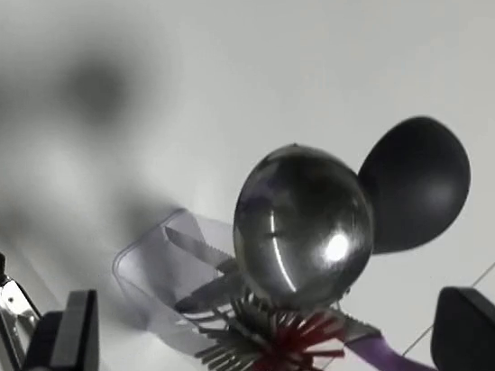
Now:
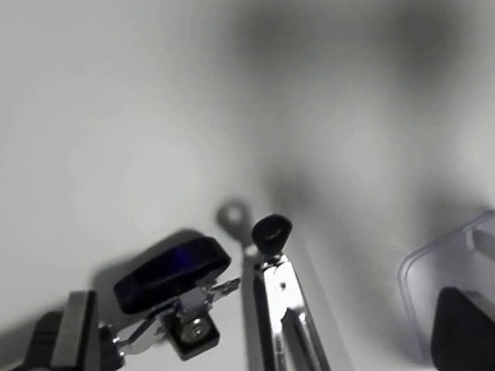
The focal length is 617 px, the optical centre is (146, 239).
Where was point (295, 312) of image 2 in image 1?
[25, 317]
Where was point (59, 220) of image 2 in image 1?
out of view
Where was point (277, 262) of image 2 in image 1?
[2, 282]
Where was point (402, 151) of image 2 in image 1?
[98, 177]
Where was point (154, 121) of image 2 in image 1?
out of view
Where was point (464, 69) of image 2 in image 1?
[138, 108]
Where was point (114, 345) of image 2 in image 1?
out of view
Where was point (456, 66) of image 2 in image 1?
[130, 106]
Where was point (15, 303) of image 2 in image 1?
out of view
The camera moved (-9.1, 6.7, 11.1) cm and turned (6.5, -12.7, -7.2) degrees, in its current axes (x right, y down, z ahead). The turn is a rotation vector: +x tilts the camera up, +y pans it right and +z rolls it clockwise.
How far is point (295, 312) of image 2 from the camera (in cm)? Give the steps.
Match in image 1: (25, 317)
Lens distortion: small
Without the rotation = (25, 317) rotated by (-6.5, 12.7, 7.2) degrees = (149, 380)
Parallax in x = 149 - 295 = -146 px
Pixels from centre = 149 - 146 = 3 px
Depth = (focal length * move right - pixels from centre * move ahead) / parallax = (617 * (-9.1) - 3 * 11.1) / (-146) = (-5614.7 - 33.3) / (-146) = -5648 / (-146) = 38.7 cm
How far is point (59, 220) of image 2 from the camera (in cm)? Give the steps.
Match in image 1: out of view, so can't triangulate
Estimated depth ≈ 34.9 cm
